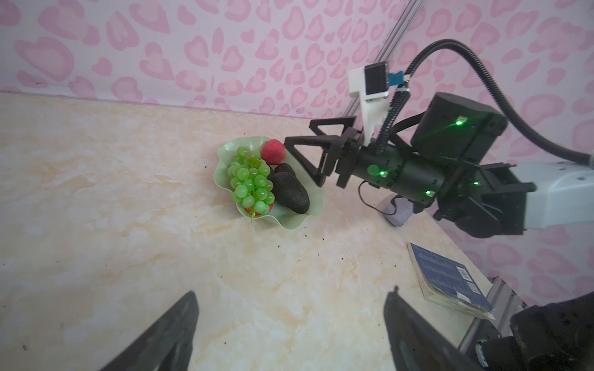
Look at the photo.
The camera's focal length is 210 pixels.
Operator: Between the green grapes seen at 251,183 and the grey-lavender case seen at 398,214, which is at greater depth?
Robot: The grey-lavender case
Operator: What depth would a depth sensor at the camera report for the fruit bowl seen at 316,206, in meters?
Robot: About 0.414 m
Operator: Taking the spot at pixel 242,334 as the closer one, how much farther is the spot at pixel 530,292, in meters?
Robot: About 0.290 m
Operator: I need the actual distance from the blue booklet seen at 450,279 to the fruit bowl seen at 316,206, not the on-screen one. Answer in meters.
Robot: About 0.382 m
